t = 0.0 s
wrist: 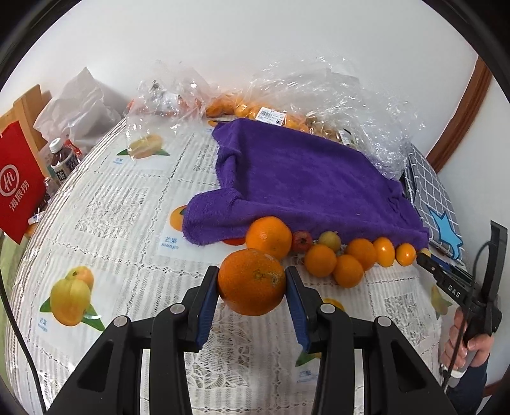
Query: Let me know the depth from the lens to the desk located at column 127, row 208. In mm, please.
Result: About 188 millimeters.
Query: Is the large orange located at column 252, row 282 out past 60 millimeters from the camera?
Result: yep
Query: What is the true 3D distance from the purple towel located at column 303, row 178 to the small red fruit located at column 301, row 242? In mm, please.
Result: Close to 131 millimeters.
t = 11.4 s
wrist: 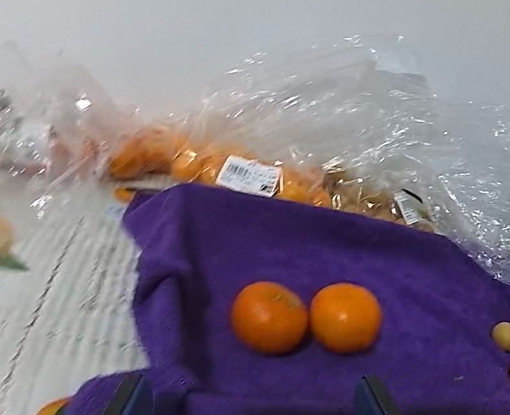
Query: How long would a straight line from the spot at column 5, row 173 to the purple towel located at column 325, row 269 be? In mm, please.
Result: It comes to 261 millimeters.
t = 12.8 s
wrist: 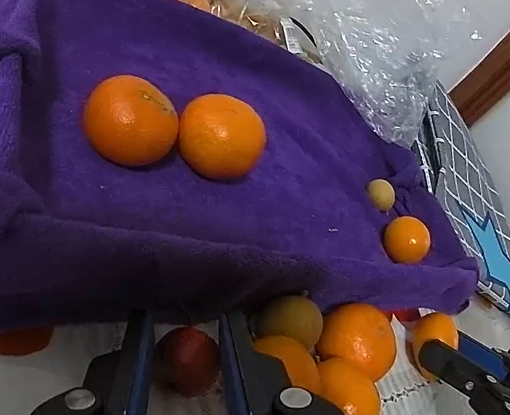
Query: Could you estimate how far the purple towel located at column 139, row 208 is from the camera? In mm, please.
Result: I'd estimate 158 millimeters.
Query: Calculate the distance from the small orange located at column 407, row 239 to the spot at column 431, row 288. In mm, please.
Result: It comes to 39 millimeters.
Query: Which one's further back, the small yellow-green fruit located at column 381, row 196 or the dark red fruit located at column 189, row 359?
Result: That would be the small yellow-green fruit.
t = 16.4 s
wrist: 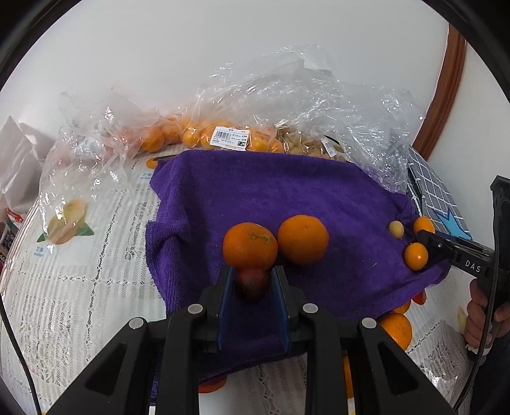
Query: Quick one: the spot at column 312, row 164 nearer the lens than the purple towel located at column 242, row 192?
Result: nope
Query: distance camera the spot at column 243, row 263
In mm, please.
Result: It's 131 millimeters away.
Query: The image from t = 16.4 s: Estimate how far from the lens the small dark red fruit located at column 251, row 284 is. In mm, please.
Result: 123 millimeters.
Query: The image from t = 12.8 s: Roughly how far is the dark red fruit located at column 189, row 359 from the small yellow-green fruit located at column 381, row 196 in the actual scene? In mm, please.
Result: Looks like 217 millimeters.
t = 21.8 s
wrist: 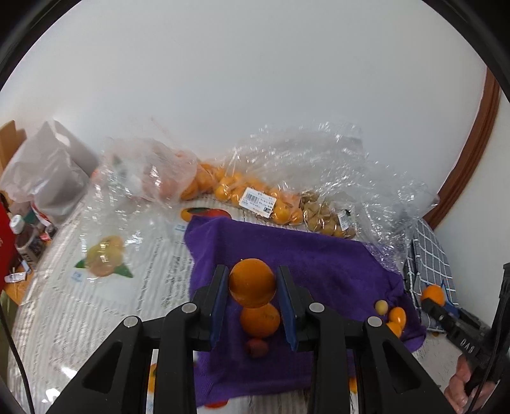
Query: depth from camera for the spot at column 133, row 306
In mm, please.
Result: It's 169 millimeters away.
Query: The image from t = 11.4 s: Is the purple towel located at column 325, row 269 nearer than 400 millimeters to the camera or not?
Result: yep
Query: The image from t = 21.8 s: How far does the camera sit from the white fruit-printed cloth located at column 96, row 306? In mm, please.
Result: Approximately 150 millimeters.
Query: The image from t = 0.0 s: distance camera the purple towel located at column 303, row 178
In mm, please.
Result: Looks like 281 millimeters.
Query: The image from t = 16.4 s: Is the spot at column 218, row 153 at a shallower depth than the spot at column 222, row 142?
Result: yep
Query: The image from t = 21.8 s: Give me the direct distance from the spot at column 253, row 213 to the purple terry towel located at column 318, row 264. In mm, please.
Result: About 140 millimeters apart.
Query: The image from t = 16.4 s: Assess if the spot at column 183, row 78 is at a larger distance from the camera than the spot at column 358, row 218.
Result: yep
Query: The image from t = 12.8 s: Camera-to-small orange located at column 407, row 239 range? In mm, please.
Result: That's 262 millimeters.
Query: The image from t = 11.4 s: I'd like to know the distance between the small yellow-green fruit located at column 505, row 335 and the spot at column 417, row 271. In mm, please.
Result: 107 millimeters or so.
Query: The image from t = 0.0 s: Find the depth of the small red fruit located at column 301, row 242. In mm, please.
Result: I'd estimate 184 millimeters.
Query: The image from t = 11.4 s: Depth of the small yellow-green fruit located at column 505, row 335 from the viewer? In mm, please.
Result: It's about 258 millimeters away.
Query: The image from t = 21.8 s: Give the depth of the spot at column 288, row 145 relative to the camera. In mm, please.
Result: Close to 355 millimeters.
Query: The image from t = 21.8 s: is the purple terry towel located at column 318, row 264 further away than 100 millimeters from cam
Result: yep
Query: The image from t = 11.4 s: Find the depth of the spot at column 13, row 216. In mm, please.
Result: The camera is 263 millimeters from the spot at column 13, row 216.
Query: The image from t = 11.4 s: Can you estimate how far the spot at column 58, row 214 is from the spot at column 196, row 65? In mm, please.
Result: About 241 millimeters.
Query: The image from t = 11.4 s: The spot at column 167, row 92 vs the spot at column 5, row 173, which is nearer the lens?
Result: The spot at column 5, row 173 is nearer the lens.
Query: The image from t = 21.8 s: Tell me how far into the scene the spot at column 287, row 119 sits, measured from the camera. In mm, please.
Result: Roughly 339 millimeters.
